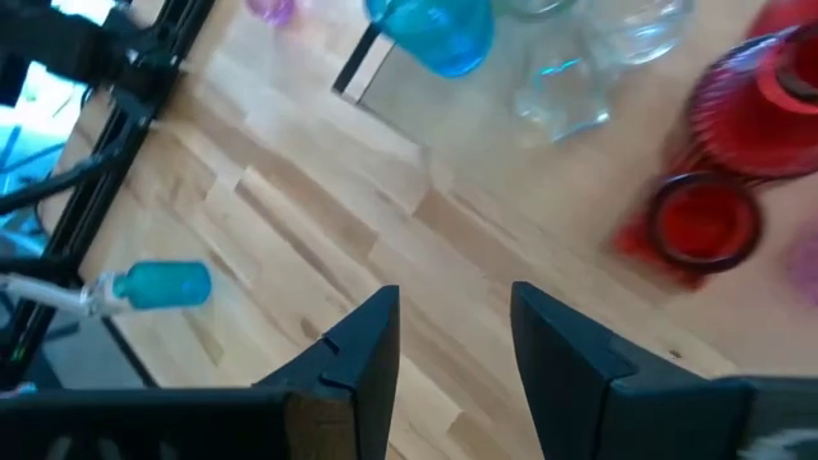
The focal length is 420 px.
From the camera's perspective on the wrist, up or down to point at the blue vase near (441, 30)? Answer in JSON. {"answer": "up"}
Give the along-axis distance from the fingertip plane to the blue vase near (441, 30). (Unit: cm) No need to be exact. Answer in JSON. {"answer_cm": 17}
